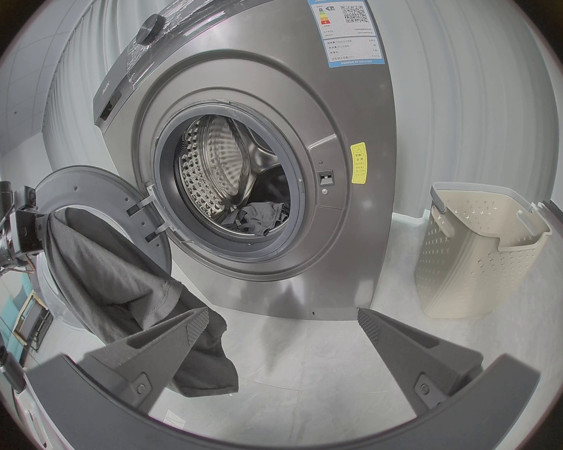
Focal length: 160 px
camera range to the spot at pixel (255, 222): 47.5 centimetres
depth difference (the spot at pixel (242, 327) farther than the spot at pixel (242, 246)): 12.4 centimetres
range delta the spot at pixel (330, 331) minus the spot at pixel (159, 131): 21.3 centimetres
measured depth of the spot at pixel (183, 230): 36.5 centimetres
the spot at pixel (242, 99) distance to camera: 18.3 centimetres
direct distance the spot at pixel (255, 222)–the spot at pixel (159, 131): 33.1 centimetres
